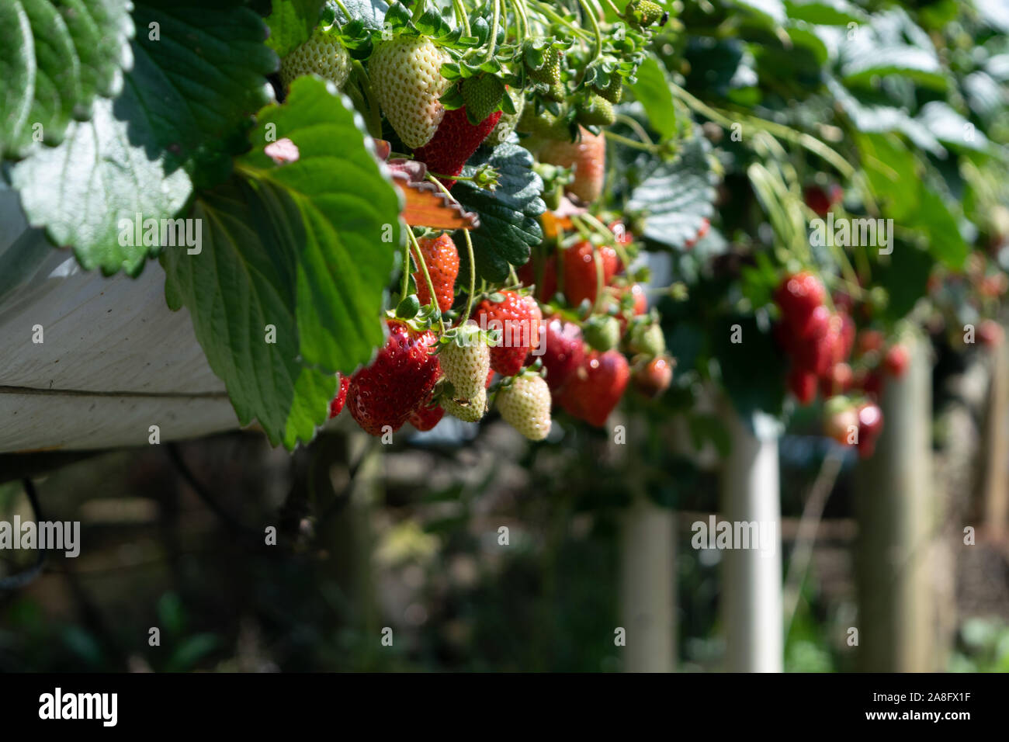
**Question:** What is the distance between the camera and the dark green leaf at [504, 210]?
a. 0.752 m b. 0.485 m c. 0.313 m
**Answer:** b

**Question:** Tell me the distance from the viewpoint to the green strawberry leaf at [292, 265].
a. 0.276 m b. 0.404 m
**Answer:** b

**Question:** Not the pixel distance, the real one: how far is the green strawberry leaf at [292, 265] from the unripe white strawberry at [410, 86]?
a. 0.021 m b. 0.041 m c. 0.079 m d. 0.011 m
**Answer:** c

**Question:** Which is nearer to us in this shot, the ripe red strawberry at [394, 379] or the surface at [126, 148]?
a. the surface at [126, 148] b. the ripe red strawberry at [394, 379]
**Answer:** a

